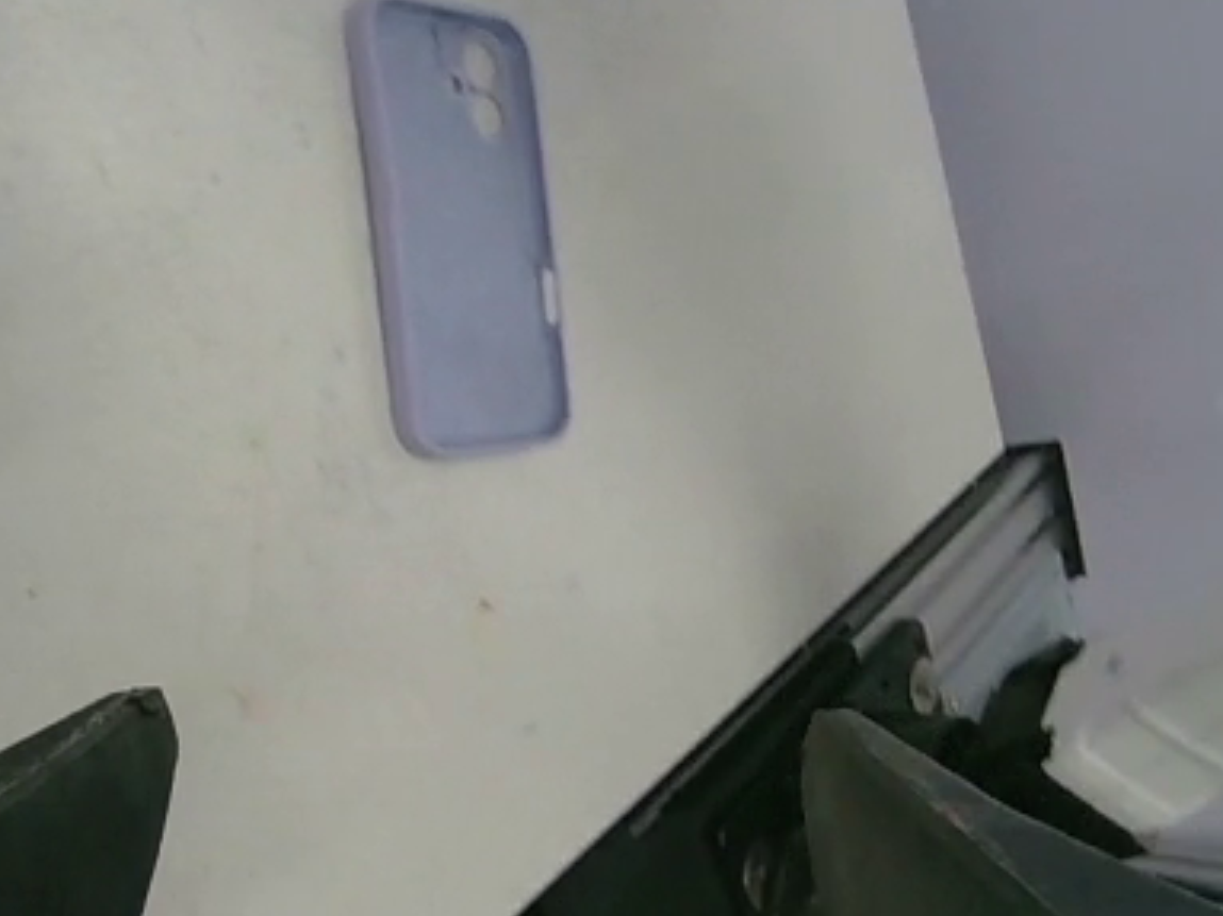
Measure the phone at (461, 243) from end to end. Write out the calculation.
True size: about 15.2 cm
Endpoints: (433, 4), (487, 451)
Size in pixels = sqrt((487 - 433)^2 + (451 - 4)^2) = 450 px
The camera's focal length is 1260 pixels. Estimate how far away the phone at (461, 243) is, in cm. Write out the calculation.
Depth = focal length * true size / size in pixels = 1260 * 15.2 / 450 = 42.6 cm
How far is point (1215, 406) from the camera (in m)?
0.710
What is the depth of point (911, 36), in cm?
67.3
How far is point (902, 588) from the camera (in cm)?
65.3
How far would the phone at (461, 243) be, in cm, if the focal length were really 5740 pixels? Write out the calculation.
Depth = focal length * true size / size in pixels = 5740 * 15.2 / 450 = 193.9 cm
